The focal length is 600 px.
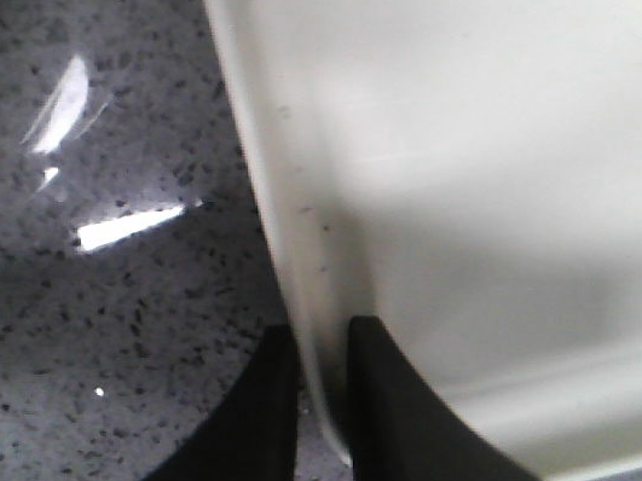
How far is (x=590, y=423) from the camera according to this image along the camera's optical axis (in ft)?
0.440

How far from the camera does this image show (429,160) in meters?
0.117

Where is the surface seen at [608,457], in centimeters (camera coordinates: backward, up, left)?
(-13.4, -4.7, -6.3)

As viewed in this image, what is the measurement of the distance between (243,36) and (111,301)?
2.29 inches

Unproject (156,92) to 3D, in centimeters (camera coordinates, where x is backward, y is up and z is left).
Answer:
(-10.9, 2.7, 3.0)

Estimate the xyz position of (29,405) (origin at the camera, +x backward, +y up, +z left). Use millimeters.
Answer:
(-126, -34, 60)

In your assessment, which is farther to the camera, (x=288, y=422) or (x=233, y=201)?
(x=233, y=201)

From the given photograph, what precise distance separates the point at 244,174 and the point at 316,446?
0.199 ft

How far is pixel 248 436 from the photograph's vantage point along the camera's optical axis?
0.254 feet

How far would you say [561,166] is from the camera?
0.119m

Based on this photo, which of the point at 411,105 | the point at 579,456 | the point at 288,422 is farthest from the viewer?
the point at 579,456

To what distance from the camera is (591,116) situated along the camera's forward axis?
11.7 cm

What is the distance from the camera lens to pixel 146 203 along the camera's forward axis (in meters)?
0.115

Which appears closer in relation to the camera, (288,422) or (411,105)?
(288,422)

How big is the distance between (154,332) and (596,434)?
98 mm

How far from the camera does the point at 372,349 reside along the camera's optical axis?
0.101 m

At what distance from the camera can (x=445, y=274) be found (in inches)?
4.86

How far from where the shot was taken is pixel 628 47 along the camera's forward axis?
11.4 centimetres

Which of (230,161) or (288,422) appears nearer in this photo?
(288,422)

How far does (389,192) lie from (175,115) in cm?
4.4

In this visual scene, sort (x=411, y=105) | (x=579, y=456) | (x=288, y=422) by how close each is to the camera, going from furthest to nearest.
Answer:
(x=579, y=456), (x=411, y=105), (x=288, y=422)

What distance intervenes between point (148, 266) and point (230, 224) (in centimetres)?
1.8
